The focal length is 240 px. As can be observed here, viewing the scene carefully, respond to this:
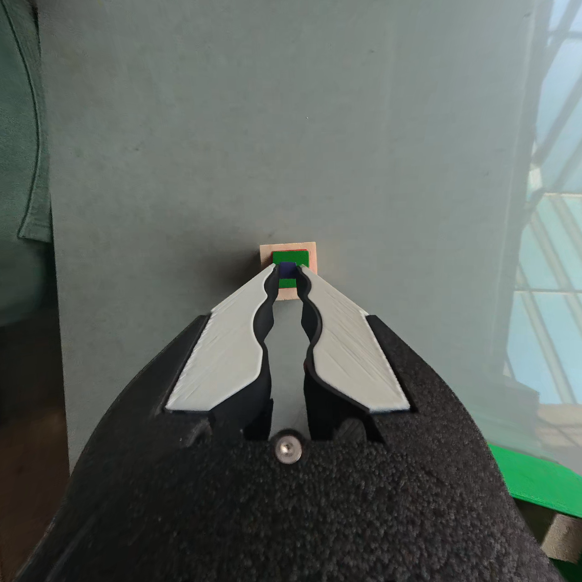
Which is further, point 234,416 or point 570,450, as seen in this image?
point 570,450

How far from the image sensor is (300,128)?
0.838ft

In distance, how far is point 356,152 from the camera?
260 millimetres

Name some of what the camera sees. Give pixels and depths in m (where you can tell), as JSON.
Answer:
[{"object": "wooden block", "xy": [288, 249]}, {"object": "tiny blue cube", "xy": [287, 269], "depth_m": 0.155}]

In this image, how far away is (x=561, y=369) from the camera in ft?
0.970

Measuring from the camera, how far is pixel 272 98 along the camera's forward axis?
25.1cm

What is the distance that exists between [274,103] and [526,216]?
0.993ft

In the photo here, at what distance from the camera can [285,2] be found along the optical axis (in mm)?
241

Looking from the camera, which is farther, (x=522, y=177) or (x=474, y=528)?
(x=522, y=177)

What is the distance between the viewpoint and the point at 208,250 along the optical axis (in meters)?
0.266

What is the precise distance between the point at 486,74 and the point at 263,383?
1.243 ft

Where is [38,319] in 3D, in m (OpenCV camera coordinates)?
(-1.339, 0.150, 1.293)

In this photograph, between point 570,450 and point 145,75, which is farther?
point 570,450

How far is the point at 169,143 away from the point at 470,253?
1.140 ft

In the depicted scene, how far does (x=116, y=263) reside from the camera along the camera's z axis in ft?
0.863

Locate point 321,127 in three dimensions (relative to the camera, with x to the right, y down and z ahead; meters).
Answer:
(0.032, -0.171, 0.256)

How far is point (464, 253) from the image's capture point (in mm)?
276

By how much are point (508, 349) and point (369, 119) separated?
1.007 ft
